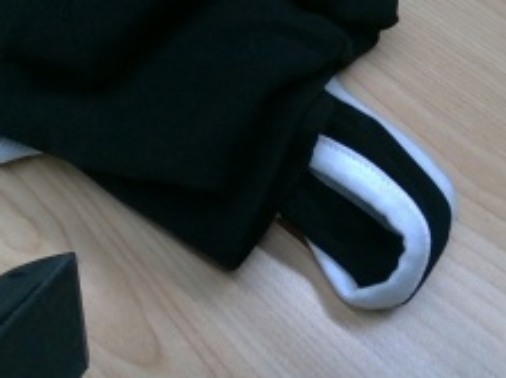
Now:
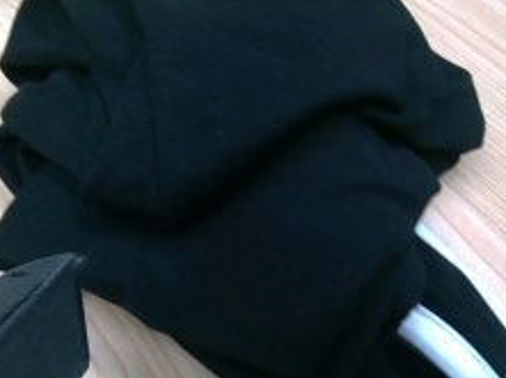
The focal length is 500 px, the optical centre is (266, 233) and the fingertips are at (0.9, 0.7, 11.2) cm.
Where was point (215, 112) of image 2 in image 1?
out of view
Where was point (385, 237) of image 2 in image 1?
[287, 61]
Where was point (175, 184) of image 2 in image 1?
[90, 35]
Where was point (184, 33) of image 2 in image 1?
out of view
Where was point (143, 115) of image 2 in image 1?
out of view
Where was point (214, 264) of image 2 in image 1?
[131, 107]
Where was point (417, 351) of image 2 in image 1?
[330, 180]
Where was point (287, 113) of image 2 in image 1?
out of view
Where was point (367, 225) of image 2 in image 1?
[270, 54]
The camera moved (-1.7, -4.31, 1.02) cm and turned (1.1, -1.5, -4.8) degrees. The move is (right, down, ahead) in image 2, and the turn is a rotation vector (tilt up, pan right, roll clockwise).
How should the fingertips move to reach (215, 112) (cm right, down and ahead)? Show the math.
Match in image 1: out of view, so can't triangulate
Depth: about 13.1 cm
Right of the camera = (x - centre x) * depth / focal length = (215 - 266) * 13.1 / 500 = -1.3 cm
Down from the camera = (y - centre y) * depth / focal length = (112 - 233) * 13.1 / 500 = -3.2 cm
From the fingertips = (right, down, depth) - fingertips = (-1.3, -3.2, 13.1) - (0.9, 0.7, 11.2) = (-2.2, -3.9, 1.9) cm
Would closing now pinch that exact spot? no
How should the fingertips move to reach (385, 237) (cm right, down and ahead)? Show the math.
Match in image 1: (287, 61)
Lens distortion: small
Without the rotation = (287, 61) rotated by (-1.1, 1.5, 4.8) degrees = (314, 74)
Parallax in y = 74 - 237 = -163 px
Pixels from centre = 74 - 233 = -159 px
Depth = (focal length * move down - pixels from centre * move ahead) / parallax = (500 * (-4.31) - (-159) * 1.02) / (-163) = (-2155 - (-162.18)) / (-163) = -1992.82 / (-163) = 12.2 cm
Right of the camera = (x - centre x) * depth / focal length = (385 - 266) * 12.2 / 500 = 2.9 cm
Down from the camera = (y - centre y) * depth / focal length = (237 - 233) * 12.2 / 500 = 0.1 cm
From the fingertips = (right, down, depth) - fingertips = (2.9, 0.1, 12.2) - (0.9, 0.7, 11.2) = (2.0, -0.6, 1.0) cm
Would closing now pinch that exact spot? maybe
